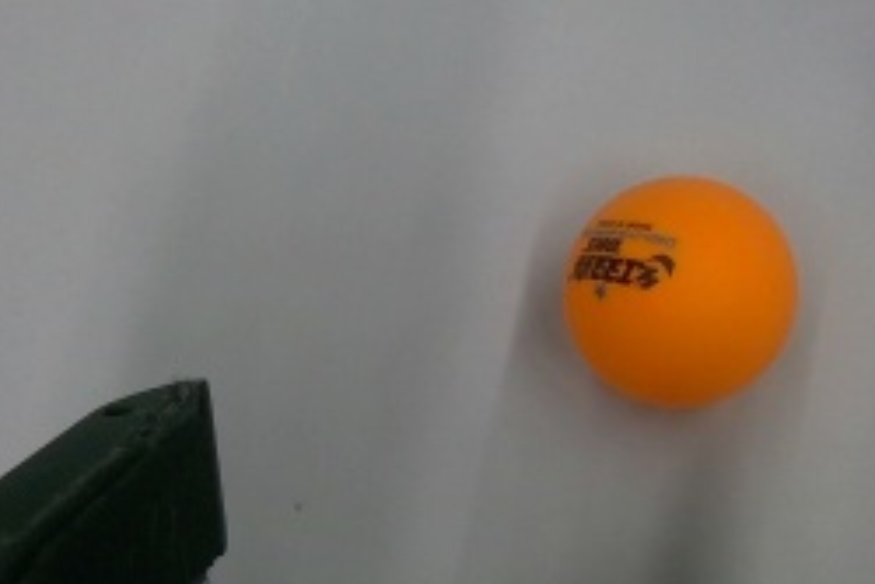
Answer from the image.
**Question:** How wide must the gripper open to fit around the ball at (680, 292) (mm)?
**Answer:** Around 38 mm

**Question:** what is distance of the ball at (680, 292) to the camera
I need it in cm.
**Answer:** Around 11.8 cm

